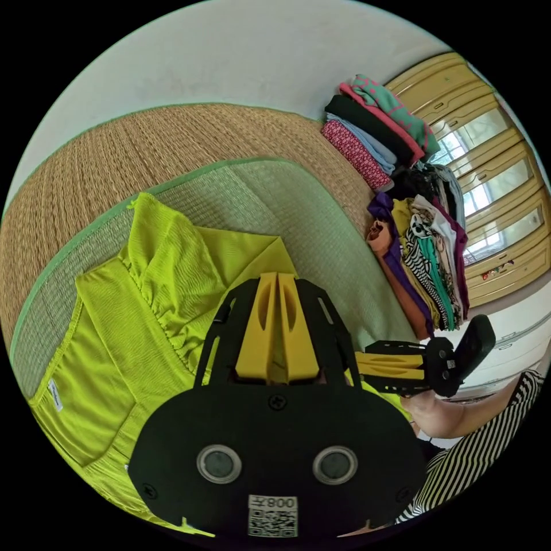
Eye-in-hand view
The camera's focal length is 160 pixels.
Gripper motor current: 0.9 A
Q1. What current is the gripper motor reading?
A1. 0.9 A

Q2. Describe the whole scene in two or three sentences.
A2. A bright yellow-green garment is spread out on a pale green mat, with piles of colourful folded clothes off to the right. A black and yellow gripper is in the foreground, and a second one is near a person's arm in a striped sleeve. A pale wall and yellowish cabinet-like panels are in the background.

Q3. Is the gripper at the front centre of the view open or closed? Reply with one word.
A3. Closed

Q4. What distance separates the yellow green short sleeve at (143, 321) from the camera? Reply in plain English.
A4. I'd estimate 0.126m.

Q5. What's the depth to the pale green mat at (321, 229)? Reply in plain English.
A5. Roughly 0.318m.

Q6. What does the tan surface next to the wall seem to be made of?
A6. It seems to be made of woven straw or a similar plant fibre.

